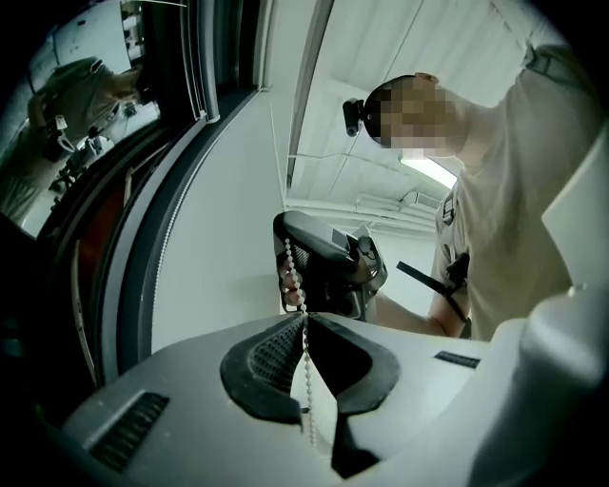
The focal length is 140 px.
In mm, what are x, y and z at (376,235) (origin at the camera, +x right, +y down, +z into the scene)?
(1249, -129, 2367)

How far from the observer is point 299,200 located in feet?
5.919

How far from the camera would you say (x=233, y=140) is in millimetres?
377

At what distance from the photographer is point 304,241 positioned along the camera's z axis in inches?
5.38

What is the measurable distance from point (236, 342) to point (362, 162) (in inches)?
77.76

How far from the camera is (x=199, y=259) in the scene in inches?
8.95

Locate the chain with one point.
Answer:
(292,268)

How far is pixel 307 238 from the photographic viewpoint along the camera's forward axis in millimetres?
136

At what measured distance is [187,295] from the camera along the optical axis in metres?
0.199

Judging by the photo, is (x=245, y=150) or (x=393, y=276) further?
(x=393, y=276)

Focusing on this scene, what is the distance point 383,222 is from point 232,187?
7.475ft

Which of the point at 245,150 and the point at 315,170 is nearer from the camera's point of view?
the point at 245,150

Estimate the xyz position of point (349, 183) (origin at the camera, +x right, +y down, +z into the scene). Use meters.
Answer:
(0.620, -0.831, 1.867)

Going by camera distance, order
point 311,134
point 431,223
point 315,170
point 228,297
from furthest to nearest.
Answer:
point 431,223, point 315,170, point 311,134, point 228,297

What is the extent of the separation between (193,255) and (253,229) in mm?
125

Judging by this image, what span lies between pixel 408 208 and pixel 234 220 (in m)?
2.609

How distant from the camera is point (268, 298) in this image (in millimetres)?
226

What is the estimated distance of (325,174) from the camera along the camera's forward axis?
5.732 ft
